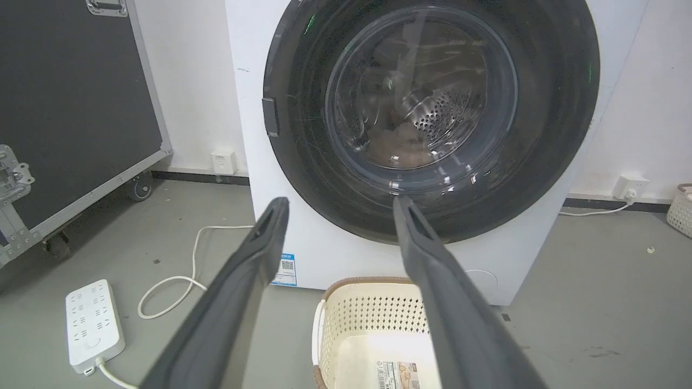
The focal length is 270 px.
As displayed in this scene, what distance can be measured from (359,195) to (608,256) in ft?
3.067

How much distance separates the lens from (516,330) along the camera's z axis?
0.614 m

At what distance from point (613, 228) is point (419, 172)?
1005mm

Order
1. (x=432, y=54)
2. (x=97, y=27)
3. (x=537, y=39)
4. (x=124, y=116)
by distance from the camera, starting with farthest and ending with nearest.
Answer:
(x=124, y=116), (x=97, y=27), (x=432, y=54), (x=537, y=39)

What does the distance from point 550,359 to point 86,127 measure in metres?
1.377

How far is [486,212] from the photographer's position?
461mm

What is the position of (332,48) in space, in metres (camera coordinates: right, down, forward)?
(-0.020, -0.216, 0.404)

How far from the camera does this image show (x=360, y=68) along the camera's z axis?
0.438 meters

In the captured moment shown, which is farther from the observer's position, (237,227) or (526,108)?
(237,227)

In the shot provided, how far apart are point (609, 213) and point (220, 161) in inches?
65.47

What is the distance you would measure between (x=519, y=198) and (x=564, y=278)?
1.765 feet

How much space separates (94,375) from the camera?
504 millimetres

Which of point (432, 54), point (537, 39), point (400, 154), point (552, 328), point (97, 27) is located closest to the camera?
point (537, 39)

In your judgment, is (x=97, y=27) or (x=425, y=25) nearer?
(x=425, y=25)

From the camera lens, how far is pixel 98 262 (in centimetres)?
77.9

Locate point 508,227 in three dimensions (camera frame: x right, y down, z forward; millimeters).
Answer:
(327, 78, 527)

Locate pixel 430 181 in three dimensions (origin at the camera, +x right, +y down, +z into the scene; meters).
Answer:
(0.164, -0.013, 0.513)

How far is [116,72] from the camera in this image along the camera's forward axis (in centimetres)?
85.3

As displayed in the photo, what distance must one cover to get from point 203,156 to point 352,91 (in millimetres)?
968

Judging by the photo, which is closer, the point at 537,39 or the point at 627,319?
the point at 537,39

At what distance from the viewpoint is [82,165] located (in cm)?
76.4

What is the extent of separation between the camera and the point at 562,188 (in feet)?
1.559

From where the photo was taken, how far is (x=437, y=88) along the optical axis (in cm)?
44.7
